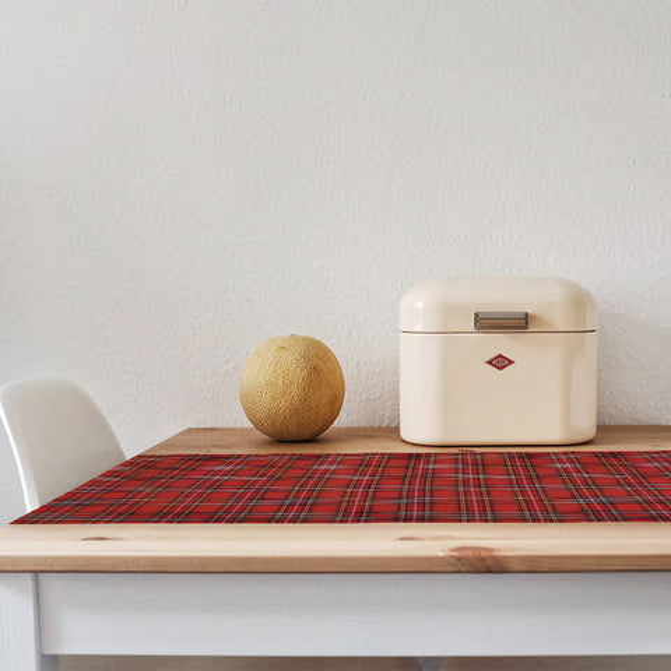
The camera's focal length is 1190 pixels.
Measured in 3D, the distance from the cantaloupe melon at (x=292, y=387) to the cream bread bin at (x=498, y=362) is 0.3m.
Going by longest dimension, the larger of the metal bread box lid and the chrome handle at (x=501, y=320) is the metal bread box lid.
